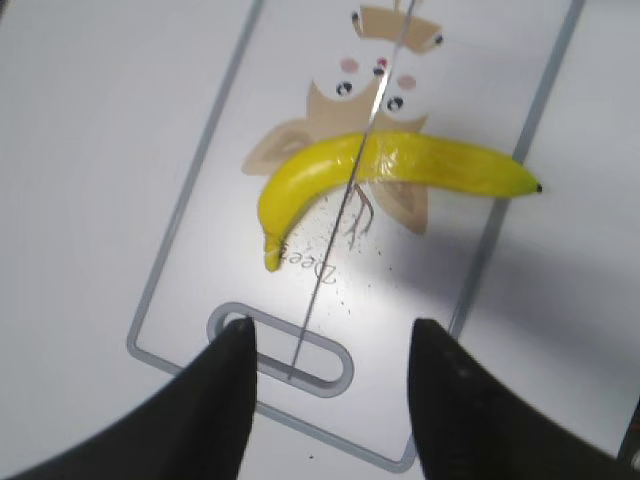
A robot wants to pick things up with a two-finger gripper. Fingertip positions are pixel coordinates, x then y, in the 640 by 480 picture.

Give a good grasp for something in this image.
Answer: [[361, 120], [385, 201]]

